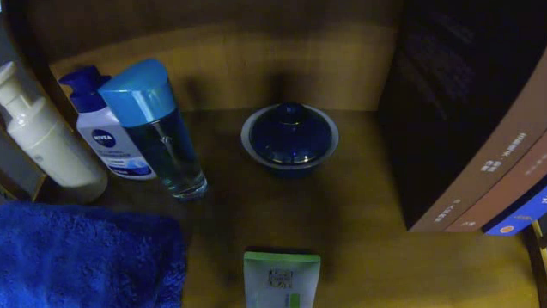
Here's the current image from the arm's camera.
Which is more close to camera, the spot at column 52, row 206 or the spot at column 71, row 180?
spot at column 52, row 206
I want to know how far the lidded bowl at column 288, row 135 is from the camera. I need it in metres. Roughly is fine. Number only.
0.21
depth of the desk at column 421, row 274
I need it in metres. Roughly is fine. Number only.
0.18
